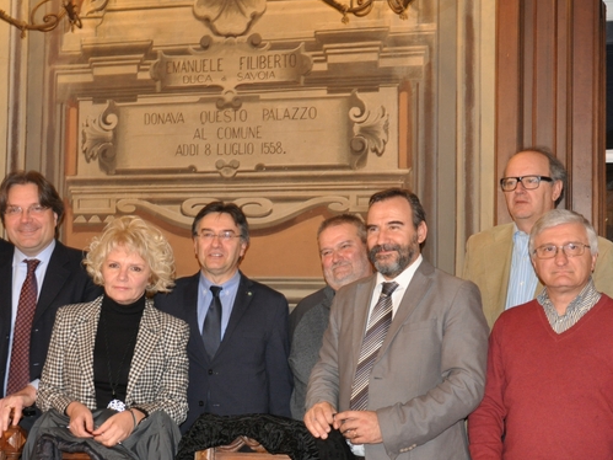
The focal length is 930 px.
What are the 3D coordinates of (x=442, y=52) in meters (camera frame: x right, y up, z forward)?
(0.69, 0.89, 4.73)

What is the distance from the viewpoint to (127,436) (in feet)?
8.96

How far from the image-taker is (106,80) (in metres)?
5.12

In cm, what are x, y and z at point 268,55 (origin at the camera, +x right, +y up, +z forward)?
(-20, 92, 495)

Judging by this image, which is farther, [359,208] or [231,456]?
[359,208]

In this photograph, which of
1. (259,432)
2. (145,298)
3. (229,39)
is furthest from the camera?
(229,39)

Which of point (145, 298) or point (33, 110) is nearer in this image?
point (145, 298)

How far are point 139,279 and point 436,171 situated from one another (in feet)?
6.58

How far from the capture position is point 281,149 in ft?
16.0

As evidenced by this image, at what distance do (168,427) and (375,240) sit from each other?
93 centimetres

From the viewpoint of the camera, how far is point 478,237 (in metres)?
3.74

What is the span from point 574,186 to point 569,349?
1.55m

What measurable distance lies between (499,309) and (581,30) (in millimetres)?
1469

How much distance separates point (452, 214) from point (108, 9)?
2209 millimetres

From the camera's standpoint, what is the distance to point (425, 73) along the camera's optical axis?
15.6 feet

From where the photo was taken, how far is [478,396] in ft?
9.28

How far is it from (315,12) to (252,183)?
0.96 meters

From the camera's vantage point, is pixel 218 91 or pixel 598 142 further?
pixel 218 91

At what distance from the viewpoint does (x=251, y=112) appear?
16.2 feet

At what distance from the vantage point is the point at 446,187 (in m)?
4.68

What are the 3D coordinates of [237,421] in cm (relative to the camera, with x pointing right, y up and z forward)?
(-19, -54, 260)

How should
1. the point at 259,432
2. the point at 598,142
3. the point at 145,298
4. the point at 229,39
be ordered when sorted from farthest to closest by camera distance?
the point at 229,39, the point at 598,142, the point at 145,298, the point at 259,432

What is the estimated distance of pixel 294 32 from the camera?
16.2ft
